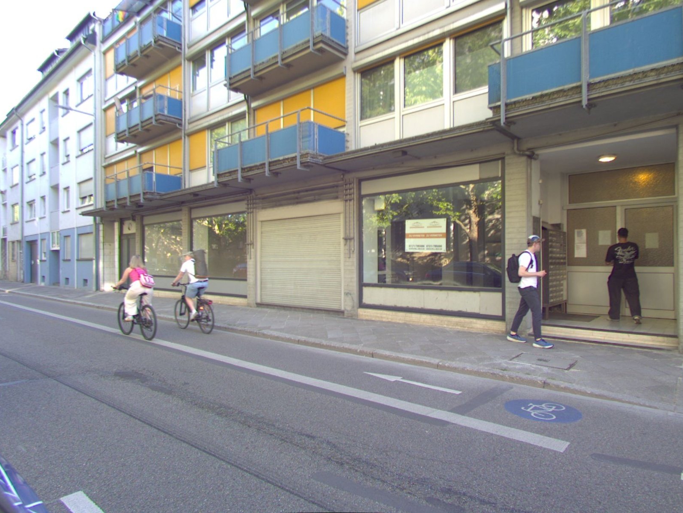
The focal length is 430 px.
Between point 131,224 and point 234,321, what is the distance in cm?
1108

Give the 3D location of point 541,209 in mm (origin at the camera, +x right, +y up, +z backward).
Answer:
(3891, 888, -8307)

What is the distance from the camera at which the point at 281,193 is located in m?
12.2

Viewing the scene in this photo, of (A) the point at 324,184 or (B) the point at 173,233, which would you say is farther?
(B) the point at 173,233

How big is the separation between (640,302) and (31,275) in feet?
120

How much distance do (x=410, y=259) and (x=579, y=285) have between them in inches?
445

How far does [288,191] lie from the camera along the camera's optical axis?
479 inches

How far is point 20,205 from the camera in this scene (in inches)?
1254

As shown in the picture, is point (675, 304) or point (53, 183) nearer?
point (675, 304)

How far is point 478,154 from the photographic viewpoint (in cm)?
839

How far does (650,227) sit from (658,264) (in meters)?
0.73

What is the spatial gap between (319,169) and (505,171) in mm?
4233

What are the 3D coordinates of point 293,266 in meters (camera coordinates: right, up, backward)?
(-1.35, -0.29, -12.03)

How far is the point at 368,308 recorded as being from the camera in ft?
33.7

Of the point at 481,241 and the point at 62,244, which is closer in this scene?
the point at 481,241

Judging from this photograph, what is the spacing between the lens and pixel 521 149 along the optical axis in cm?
775

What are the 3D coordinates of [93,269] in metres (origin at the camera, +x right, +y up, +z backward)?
(-12.22, -0.60, -20.87)

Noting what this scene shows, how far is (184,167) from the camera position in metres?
15.7

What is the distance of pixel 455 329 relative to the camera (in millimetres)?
8728

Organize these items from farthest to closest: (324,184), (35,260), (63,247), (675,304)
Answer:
1. (35,260)
2. (63,247)
3. (324,184)
4. (675,304)

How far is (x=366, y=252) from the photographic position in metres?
10.6

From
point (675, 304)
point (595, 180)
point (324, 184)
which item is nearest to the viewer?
point (675, 304)

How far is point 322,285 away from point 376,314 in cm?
187
